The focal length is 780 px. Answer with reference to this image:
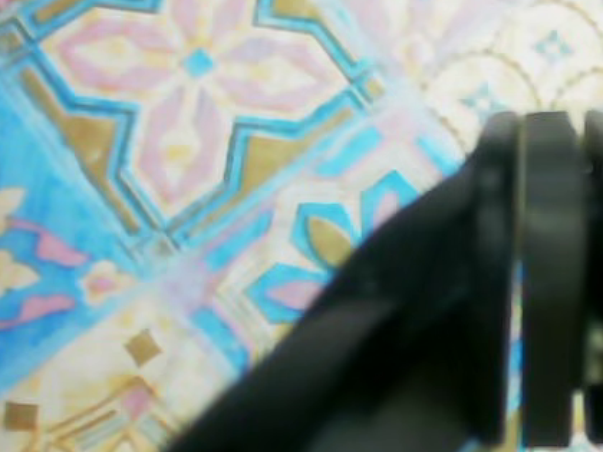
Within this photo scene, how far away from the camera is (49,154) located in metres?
0.252

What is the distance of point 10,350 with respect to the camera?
0.243m

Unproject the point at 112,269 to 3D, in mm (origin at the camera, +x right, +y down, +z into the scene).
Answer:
(-49, 12, 243)

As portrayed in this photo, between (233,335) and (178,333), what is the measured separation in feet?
0.048

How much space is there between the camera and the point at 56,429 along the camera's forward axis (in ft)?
0.778

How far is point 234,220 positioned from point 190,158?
22 mm

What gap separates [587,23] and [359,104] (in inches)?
2.99

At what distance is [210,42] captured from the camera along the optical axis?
9.88 inches

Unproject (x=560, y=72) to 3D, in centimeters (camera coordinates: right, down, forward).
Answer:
(7.8, -4.8, 23.0)

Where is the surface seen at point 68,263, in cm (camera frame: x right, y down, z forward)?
(-6.0, 1.0, 24.5)

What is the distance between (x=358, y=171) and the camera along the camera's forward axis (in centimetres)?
23.5

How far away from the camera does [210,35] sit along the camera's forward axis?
251 mm

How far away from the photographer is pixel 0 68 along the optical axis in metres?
0.259

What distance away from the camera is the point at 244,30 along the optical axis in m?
0.250

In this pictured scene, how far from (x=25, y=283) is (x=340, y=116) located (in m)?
0.096

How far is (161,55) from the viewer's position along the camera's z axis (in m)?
0.252
